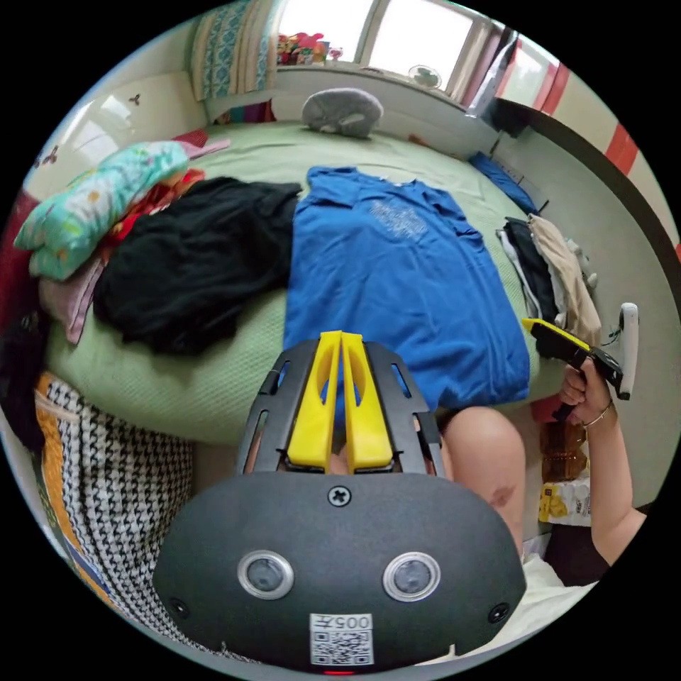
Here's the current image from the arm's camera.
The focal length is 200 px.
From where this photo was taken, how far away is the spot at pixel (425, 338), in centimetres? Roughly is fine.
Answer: 31
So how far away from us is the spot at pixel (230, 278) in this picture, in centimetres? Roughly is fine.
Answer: 26
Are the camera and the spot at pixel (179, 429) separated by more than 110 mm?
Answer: yep
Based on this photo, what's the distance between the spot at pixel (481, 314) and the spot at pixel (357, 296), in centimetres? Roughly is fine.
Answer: 27
